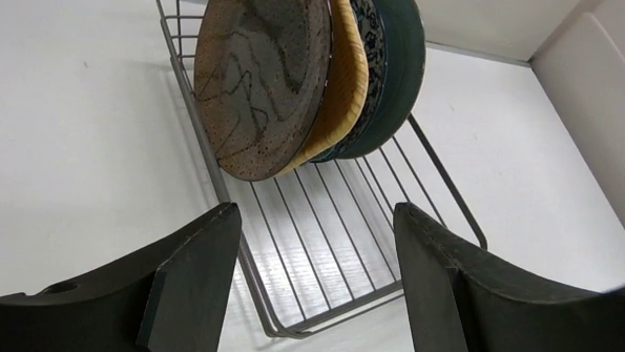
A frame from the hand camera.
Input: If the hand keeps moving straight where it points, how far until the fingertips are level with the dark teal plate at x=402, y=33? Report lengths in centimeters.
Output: approximately 28.6 centimeters
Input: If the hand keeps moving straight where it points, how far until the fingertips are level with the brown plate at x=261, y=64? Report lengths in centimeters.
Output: approximately 24.7 centimeters
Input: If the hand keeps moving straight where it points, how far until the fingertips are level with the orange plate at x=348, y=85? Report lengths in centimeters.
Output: approximately 20.5 centimeters
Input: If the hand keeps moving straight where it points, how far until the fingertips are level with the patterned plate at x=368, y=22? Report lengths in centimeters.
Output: approximately 28.4 centimeters
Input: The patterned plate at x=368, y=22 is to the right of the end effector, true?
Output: yes
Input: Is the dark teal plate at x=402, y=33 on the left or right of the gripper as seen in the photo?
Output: right
